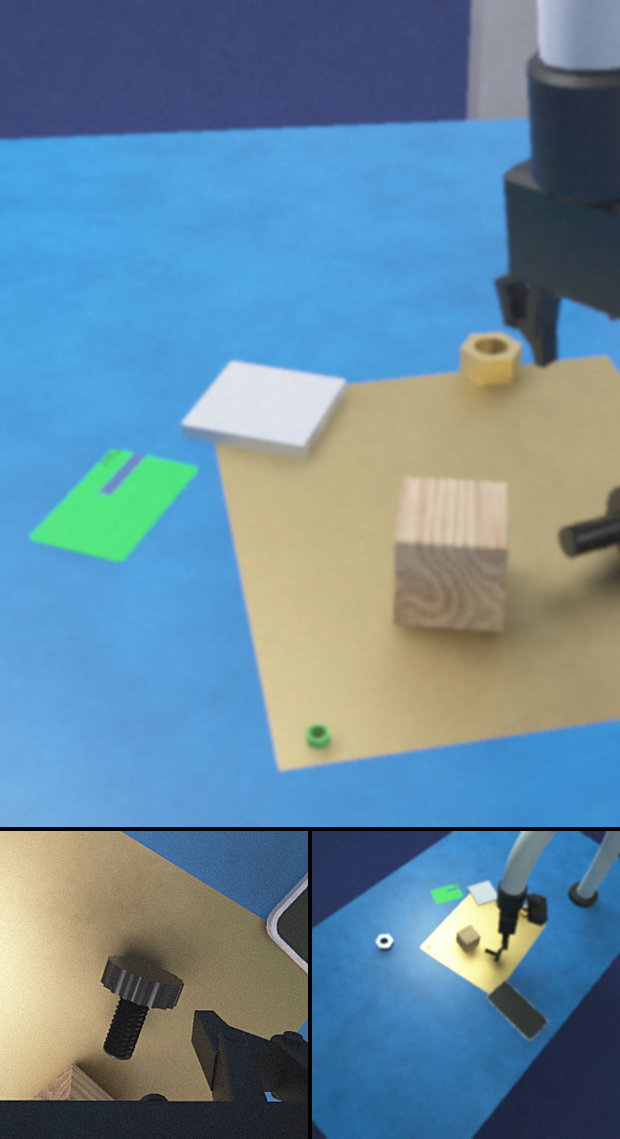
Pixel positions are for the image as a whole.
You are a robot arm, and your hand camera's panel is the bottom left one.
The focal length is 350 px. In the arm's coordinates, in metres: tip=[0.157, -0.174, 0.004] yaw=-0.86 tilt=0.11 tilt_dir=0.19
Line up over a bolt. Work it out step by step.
Bolt: at (139, 990)
Spot straight below the gripper: (82, 963)
Error right in the picture ~ 0.024 m
Error up in the picture ~ -0.002 m
Picture right, in the arm's axes = (cos(yaw), sin(yaw)) = (cos(-0.86), sin(-0.86)) = (0.652, -0.758)
Picture up, in the arm's axes = (-sin(yaw), cos(yaw)) = (0.758, 0.652)
Move = error right * picture right + error up * picture up = 0.024 * (0.652, -0.758) + (-0.002) * (0.758, 0.652) = (0.014, -0.019) m
New position = tip + move = (0.157, -0.174) + (0.014, -0.019) = (0.171, -0.193) m
Distance to move = sqrt(0.014**2 + (-0.019)**2) = 0.024 m
Lined up before the move (within 0.02 m)? 0.024 >= 0.02, so no
